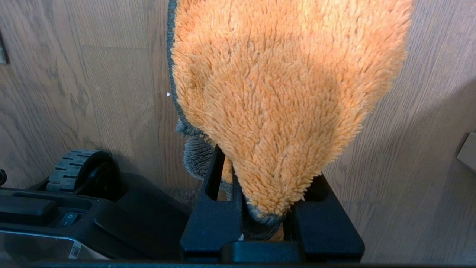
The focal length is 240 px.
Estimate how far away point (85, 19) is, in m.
0.410
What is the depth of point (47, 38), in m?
0.430
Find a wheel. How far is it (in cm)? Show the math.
Position in the image: (86, 166)
Edges: (54, 168), (118, 176)
Span in pixels = sqrt((118 - 54)^2 + (176 - 168)^2) = 64 px
True span ≈ 12.8 cm
Distance from the camera = focal length * true span / span in pixels = 240 * 12.8 / 64 = 48.0 cm
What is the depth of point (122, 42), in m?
0.421
